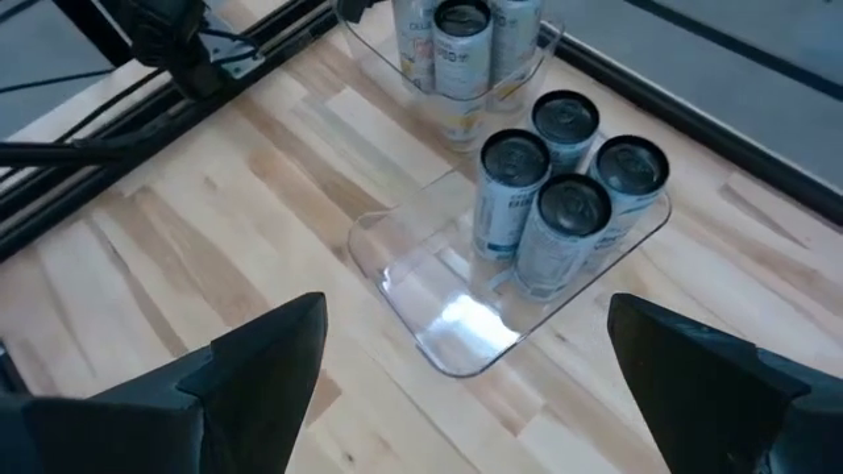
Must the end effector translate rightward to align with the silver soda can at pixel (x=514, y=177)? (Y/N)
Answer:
Y
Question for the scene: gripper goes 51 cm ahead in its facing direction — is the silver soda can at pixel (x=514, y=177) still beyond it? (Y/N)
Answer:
N
